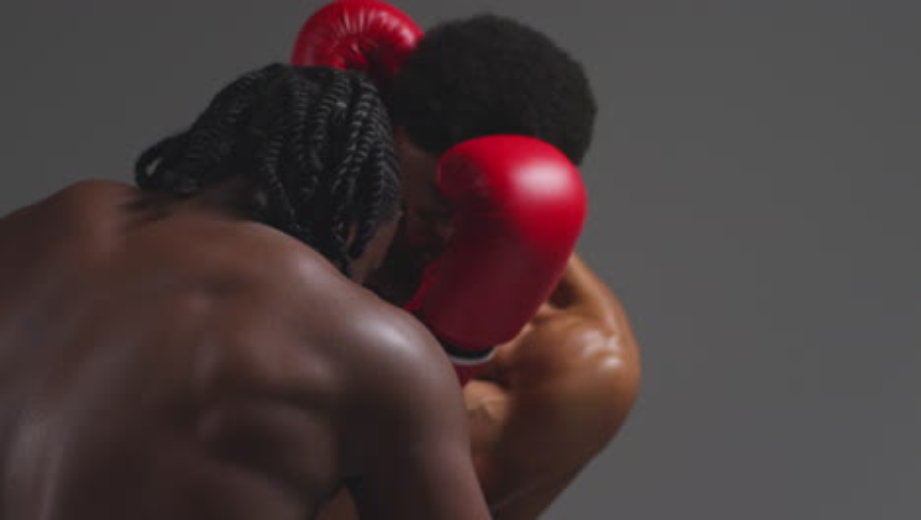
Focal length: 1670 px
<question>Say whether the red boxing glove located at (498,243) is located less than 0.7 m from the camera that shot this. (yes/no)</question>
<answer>no</answer>
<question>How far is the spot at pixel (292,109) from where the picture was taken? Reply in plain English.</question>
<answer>From the look of it, the spot at pixel (292,109) is 1.42 m from the camera.</answer>
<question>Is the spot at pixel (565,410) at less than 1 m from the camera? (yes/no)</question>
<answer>no</answer>
